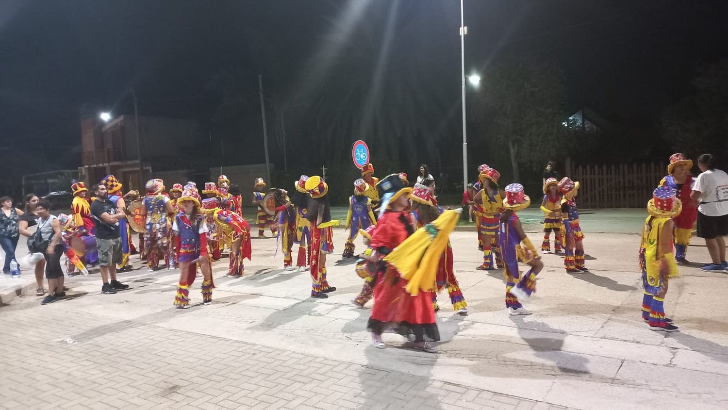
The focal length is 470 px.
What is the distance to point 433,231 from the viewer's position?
4.57 meters

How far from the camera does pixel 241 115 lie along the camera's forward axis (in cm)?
4159

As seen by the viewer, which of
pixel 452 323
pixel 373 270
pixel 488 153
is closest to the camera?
pixel 373 270

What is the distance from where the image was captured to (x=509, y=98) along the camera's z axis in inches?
997

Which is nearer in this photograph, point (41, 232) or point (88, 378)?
point (88, 378)

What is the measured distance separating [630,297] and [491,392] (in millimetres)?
3802

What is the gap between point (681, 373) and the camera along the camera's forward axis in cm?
422

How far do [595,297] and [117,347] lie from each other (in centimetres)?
647

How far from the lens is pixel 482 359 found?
15.8ft

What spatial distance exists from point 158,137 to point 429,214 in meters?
42.3

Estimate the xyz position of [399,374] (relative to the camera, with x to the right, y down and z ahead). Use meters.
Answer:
(0.34, 1.64, 4.54)

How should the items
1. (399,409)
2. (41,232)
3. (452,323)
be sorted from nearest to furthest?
(399,409) → (452,323) → (41,232)

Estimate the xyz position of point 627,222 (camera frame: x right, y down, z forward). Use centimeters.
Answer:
(875, 58, 1563)

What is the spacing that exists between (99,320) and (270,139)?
3529 cm

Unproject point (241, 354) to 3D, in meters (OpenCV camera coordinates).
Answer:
(-1.39, 1.70, 5.32)

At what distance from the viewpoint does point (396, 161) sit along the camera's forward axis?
1235 inches

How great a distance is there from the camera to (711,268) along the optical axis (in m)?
8.02

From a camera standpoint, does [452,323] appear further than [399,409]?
Yes

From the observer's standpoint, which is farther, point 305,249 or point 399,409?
point 305,249

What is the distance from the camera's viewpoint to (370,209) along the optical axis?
34.6ft

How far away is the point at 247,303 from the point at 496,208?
4.60m

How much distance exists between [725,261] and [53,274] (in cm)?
1168

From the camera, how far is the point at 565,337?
5.30m
